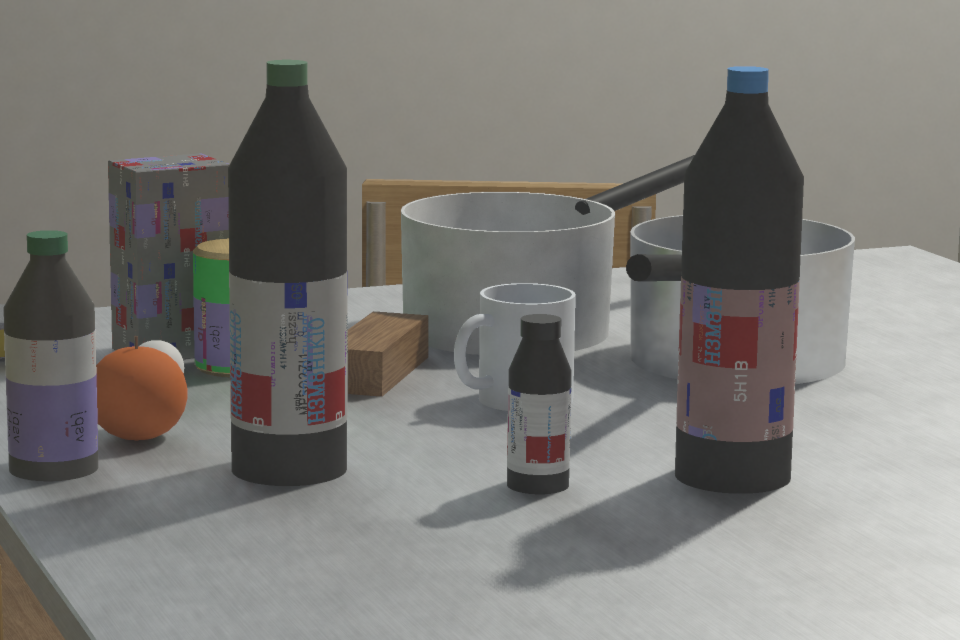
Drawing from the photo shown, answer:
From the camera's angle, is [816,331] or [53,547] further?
[816,331]

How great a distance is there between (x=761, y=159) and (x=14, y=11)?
9.557 feet

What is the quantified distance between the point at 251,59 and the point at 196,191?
7.656ft

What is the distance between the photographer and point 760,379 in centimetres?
180.1

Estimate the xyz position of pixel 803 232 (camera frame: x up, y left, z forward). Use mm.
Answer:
(81, -299, 2263)

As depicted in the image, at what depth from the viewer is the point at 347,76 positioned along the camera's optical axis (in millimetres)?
4462

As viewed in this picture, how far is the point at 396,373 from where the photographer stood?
211.1cm

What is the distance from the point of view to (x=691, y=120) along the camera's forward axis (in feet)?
14.643

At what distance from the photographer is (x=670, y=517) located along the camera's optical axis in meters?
1.762

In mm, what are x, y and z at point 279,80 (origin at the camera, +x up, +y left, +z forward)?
(174, 146, 1783)

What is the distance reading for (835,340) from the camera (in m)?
2.154

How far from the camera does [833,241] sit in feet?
7.324

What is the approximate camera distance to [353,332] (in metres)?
2.131

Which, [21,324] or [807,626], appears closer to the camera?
[807,626]

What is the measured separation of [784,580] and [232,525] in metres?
0.392

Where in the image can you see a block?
(384, 351)

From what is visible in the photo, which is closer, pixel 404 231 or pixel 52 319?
pixel 52 319

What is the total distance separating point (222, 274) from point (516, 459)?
16.15 inches
